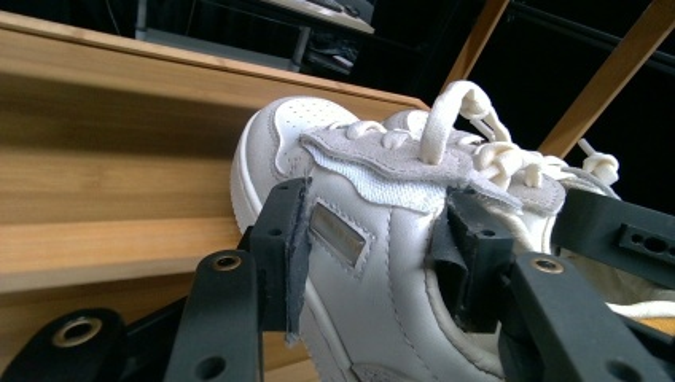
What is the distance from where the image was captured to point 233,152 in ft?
0.680

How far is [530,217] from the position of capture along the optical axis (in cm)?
11.3

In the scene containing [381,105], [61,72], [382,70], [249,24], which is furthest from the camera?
[249,24]

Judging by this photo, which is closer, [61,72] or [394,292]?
[394,292]

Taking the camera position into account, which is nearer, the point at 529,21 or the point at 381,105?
the point at 381,105

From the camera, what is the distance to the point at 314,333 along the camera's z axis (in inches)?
3.69

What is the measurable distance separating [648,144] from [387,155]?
3.700ft

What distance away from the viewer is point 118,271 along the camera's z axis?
0.121m

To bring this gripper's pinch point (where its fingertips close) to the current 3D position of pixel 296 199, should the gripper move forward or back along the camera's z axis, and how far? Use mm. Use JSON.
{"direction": "back", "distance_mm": 22}

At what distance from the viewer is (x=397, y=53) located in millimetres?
1413

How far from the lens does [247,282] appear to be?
0.212 feet

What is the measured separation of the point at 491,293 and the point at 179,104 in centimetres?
22.1

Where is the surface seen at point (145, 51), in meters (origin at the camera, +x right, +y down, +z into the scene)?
(-0.148, -0.107, 0.264)

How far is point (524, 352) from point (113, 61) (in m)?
0.289

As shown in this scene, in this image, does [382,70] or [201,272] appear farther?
[382,70]

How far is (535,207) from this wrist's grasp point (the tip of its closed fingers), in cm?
5.6

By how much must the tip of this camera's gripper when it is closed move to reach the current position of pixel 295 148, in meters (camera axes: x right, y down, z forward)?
(-0.025, -0.023, 0.015)

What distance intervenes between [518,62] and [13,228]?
4.437 ft

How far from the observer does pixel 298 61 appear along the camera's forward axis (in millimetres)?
1806

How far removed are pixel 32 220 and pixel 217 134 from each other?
108 millimetres

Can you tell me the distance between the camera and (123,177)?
6.22 inches

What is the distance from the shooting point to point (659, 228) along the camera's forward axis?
0.117m

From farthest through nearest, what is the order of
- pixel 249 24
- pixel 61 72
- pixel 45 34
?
pixel 249 24, pixel 45 34, pixel 61 72

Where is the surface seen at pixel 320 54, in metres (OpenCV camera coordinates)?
(-0.098, -0.795, 2.010)

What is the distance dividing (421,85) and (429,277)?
4.907 ft

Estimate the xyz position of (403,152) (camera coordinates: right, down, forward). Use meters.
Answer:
(0.021, -0.012, 0.108)

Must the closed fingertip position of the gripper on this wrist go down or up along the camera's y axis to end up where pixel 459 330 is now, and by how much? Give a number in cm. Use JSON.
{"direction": "down", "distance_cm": 2.4}
